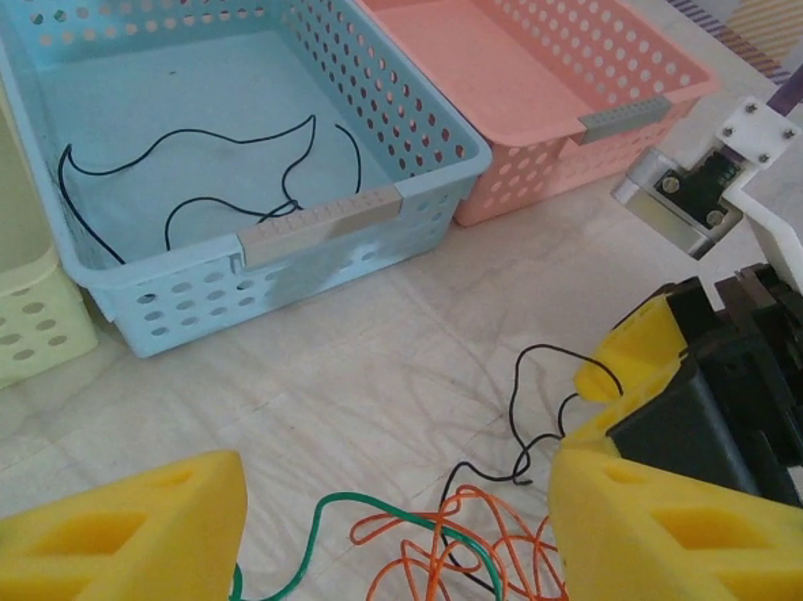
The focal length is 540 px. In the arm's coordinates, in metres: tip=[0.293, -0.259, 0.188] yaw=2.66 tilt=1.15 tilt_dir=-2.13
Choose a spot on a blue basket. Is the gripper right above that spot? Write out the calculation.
Blue basket: pixel (400, 99)
Going straight down, the gripper lands: below the picture
Error right in the picture ≈ 0.021 m
Error up in the picture ≈ 0.268 m
Picture right, in the arm's axes = (cos(yaw), sin(yaw)) = (cos(2.66), sin(2.66)) = (-0.886, 0.463)
Picture up, in the arm's axes = (-sin(yaw), cos(yaw)) = (-0.463, -0.886)
Move = error right · picture right + error up · picture up = 0.021 · (-0.886, 0.463) + 0.268 · (-0.463, -0.886) = (-0.143, -0.228) m
Target = tip + move = (0.293, -0.259) + (-0.143, -0.228) = (0.150, -0.487) m
Length of the move = √((-0.143)² + (-0.228)²) = 0.269 m
Lined up (within 0.02 m)? 0.269 ≥ 0.02, so no
